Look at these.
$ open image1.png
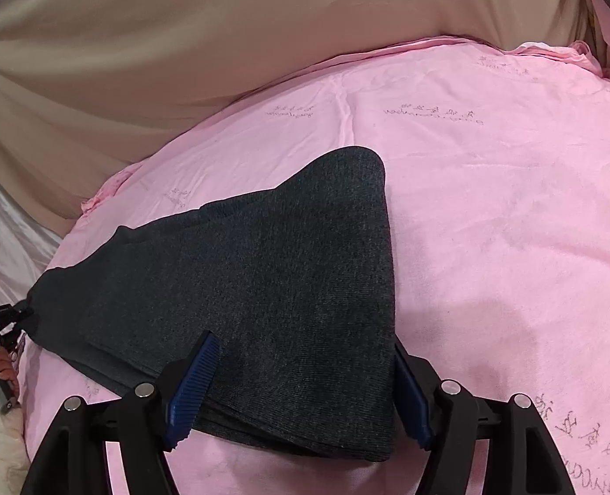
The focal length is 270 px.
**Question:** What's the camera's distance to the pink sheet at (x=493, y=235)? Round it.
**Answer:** It's 12 centimeters away.

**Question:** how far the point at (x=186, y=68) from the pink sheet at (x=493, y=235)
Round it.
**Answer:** Around 48 centimeters.

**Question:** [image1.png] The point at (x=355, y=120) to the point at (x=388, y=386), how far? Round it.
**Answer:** Best guess: 27 centimeters.

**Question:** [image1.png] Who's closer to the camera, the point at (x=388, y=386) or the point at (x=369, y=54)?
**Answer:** Closer: the point at (x=388, y=386)

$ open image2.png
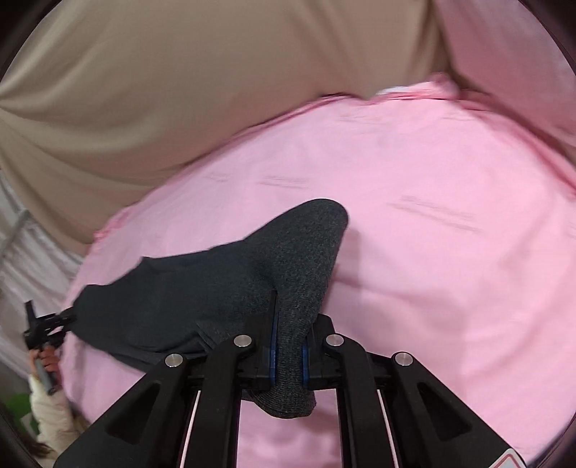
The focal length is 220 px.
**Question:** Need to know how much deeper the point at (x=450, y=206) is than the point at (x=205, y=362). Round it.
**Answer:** My estimate is 12 centimeters.

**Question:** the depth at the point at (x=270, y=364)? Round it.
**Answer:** I'd say 7 centimeters.

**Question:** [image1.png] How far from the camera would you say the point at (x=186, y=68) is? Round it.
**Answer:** It's 35 centimeters away.

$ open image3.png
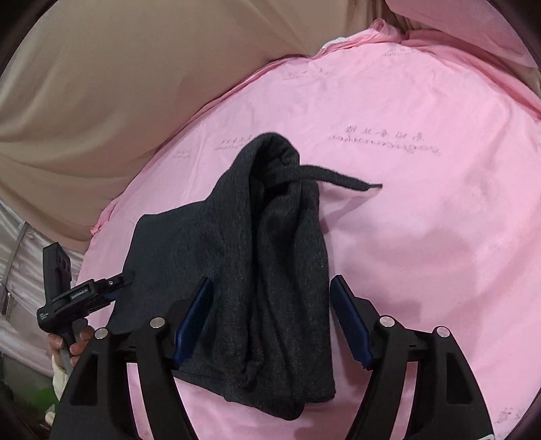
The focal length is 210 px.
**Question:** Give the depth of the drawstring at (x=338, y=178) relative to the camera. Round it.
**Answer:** Depth: 14 centimeters.

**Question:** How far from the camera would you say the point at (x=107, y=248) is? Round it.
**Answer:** About 53 centimeters from the camera.

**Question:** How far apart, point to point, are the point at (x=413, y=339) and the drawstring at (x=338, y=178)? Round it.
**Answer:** The distance is about 11 centimeters.

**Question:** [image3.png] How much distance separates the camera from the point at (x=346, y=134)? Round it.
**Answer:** That's 19 centimeters.

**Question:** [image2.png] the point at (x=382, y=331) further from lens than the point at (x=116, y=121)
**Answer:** No

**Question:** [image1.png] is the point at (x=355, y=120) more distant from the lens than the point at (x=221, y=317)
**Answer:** Yes

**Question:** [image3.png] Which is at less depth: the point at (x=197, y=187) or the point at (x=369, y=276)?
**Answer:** Looks like the point at (x=369, y=276).

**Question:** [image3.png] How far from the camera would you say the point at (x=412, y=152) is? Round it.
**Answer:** Roughly 14 centimeters from the viewpoint.

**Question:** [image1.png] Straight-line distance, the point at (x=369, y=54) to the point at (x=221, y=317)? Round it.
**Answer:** That's roughly 46 centimeters.

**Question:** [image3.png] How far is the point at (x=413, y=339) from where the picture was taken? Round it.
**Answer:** 6 centimeters or so.

